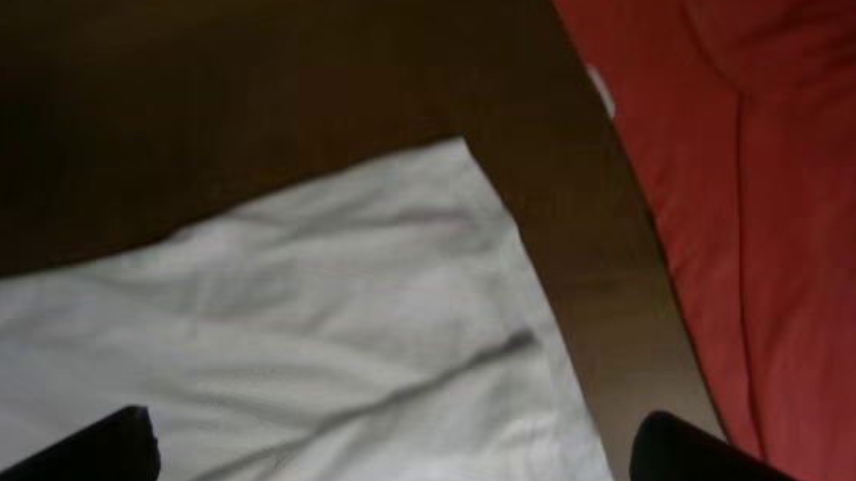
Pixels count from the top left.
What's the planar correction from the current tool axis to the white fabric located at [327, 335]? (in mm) left 50 and down 139
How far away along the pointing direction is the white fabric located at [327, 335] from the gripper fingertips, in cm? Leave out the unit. 23.7
